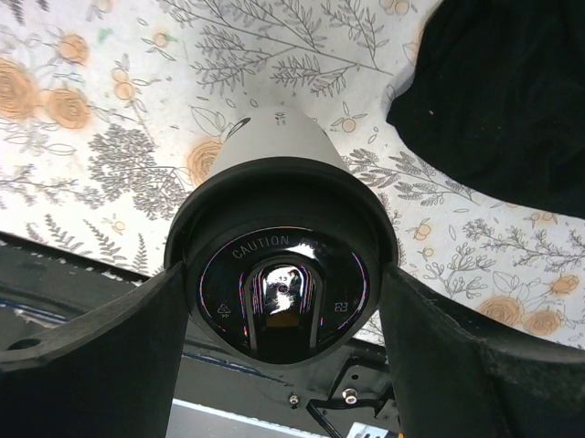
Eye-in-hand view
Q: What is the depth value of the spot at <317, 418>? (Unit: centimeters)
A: 37.5 cm.
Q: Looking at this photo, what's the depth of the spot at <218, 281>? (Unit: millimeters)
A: 135 mm.
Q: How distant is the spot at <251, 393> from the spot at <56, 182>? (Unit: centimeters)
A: 25.1 cm.
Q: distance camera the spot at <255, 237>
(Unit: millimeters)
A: 127 mm.
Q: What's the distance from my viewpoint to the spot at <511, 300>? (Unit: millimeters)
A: 326 mm.
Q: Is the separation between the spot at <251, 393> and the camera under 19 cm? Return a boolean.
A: False
